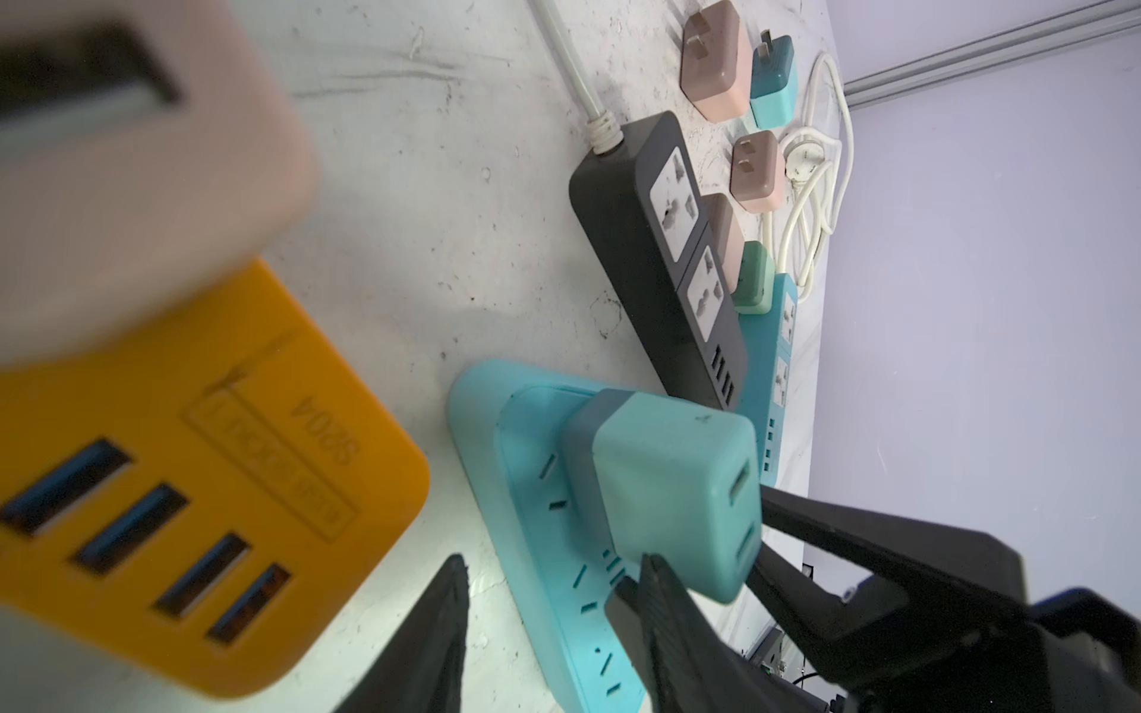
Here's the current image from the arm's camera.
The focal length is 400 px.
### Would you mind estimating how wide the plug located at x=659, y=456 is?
Around 56 mm across.

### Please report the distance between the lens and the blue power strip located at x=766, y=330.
The camera is 313 mm from the blue power strip located at x=766, y=330.

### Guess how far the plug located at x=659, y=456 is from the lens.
I'd say 93 mm.

